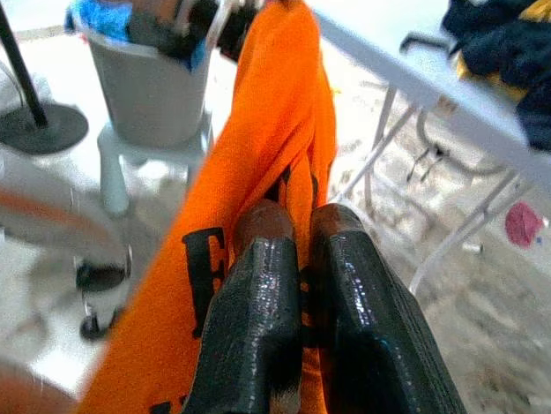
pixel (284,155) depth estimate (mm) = 107
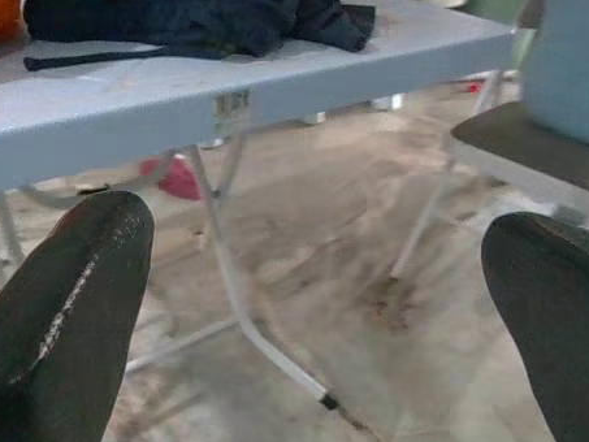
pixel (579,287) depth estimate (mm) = 76
